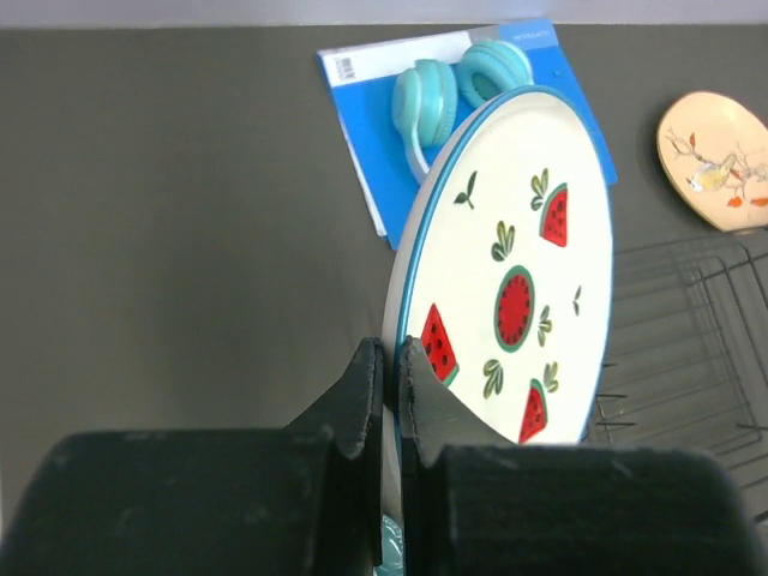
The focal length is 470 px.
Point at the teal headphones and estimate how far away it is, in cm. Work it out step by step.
Location: (495, 66)
Endpoints: (402, 135), (507, 42)
Size in the image = sqrt((507 - 402)^2 + (135 - 42)^2) = 140 px
Actual size: about 15.4 cm
Depth = focal length * actual size / size in the image = 470 * 15.4 / 140 = 51.7 cm
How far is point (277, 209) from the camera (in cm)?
48.6
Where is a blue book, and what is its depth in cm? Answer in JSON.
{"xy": [361, 72], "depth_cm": 53.9}
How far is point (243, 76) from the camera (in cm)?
51.3
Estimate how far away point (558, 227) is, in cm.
24.1
